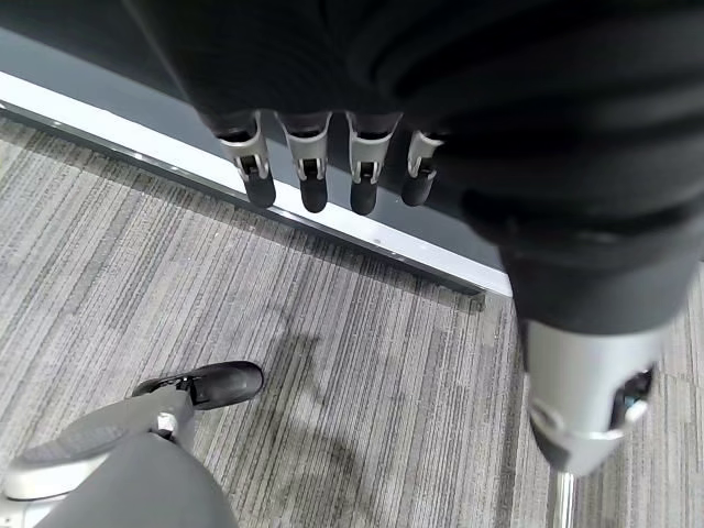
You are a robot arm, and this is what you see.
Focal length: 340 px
Tell me the distance from the camera to pixel 415,311.
Answer: ~0.686 m
Pixel 201,53 and pixel 545,498: which of them is farther from the lens?
Answer: Pixel 545,498
Compare the depth of pixel 384,261 and pixel 576,424. Which is farther?
Answer: Pixel 384,261
Depth to pixel 240,235, please.
Answer: ~0.629 m
Can you tell how far pixel 147,419 is from the camera?
Answer: ~0.291 m
